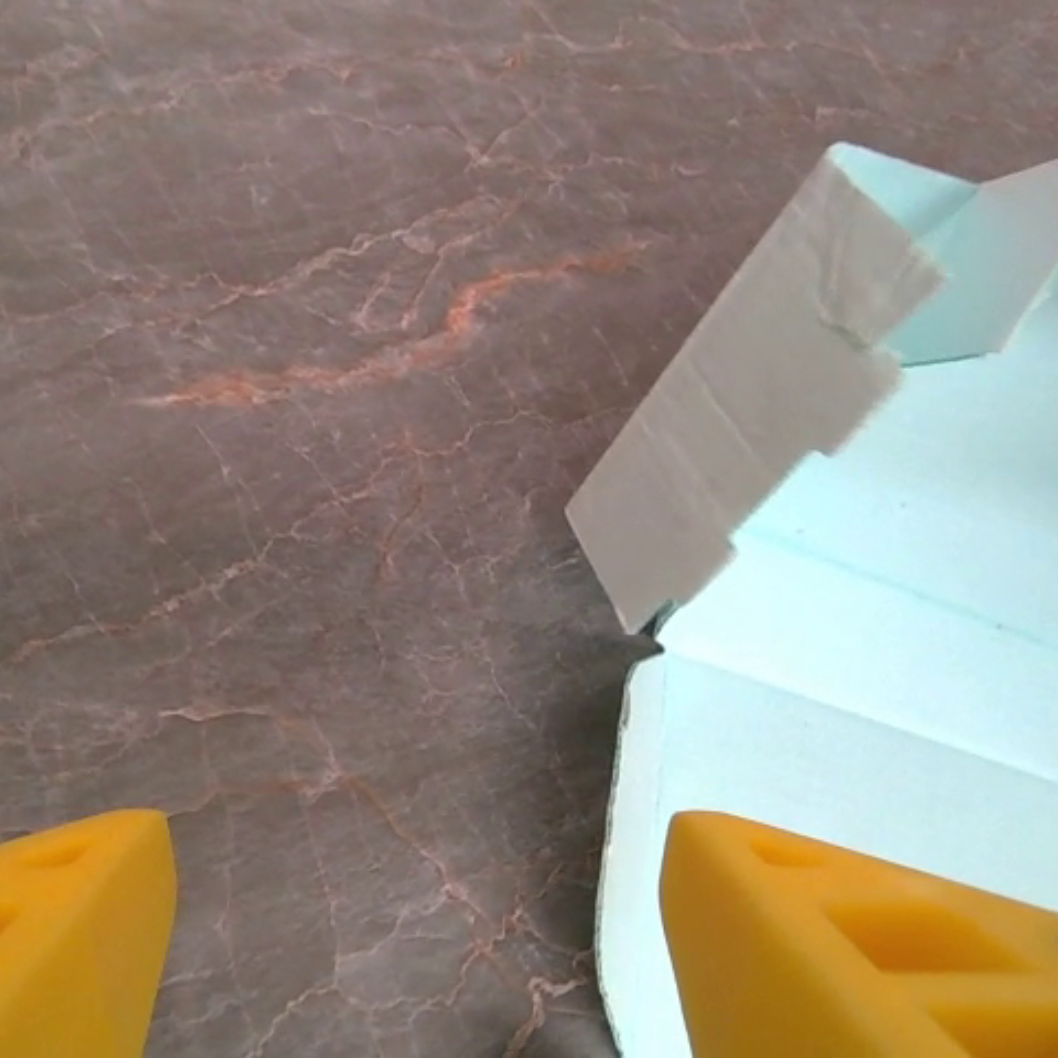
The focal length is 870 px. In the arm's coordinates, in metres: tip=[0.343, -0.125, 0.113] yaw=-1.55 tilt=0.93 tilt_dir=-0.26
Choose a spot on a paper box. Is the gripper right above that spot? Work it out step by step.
Paper box: at (882, 640)
Spot straight below the gripper: (254, 890)
Gap right in the picture ≈ 0.178 m
Gap up in the picture ≈ 0.068 m
Picture right, in the arm's axes = (cos(yaw), sin(yaw)) = (cos(-1.55), sin(-1.55)) = (0.021, -1.000)
Picture up, in the arm's axes = (-sin(yaw), cos(yaw)) = (1.000, 0.021)
Move = gap right * picture right + gap up * picture up = 0.178 * (0.021, -1.000) + 0.068 * (1.000, 0.021) = (0.072, -0.177) m
New position = tip + move = (0.343, -0.125) + (0.072, -0.177) = (0.415, -0.302) m
Length of the move = sqrt(0.072^2 + (-0.177)^2) = 0.191 m
Lined up (within 0.02 m)? 0.191 >= 0.02, so no
